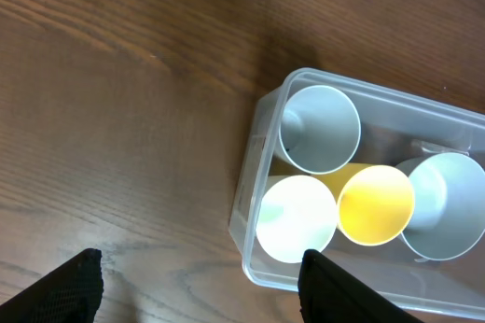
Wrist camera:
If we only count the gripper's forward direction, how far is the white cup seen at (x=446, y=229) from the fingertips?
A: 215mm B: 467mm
A
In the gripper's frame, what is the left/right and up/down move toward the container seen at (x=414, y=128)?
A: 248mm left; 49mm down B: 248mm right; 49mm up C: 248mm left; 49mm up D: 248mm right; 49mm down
D
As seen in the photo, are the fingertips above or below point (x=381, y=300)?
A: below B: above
B
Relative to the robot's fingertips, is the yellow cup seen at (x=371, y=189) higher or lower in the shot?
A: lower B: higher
B
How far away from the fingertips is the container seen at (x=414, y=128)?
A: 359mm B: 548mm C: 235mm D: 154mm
A
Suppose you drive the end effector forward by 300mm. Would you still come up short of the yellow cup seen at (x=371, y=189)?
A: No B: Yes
A
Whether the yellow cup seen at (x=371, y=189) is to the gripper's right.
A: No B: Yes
B
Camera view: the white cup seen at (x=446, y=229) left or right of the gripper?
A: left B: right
B
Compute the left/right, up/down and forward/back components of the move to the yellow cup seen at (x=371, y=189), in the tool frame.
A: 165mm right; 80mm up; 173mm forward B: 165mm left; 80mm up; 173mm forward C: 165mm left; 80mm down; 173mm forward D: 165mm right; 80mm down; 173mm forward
D
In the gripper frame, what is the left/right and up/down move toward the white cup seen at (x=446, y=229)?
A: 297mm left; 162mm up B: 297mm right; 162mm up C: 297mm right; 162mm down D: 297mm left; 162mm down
C
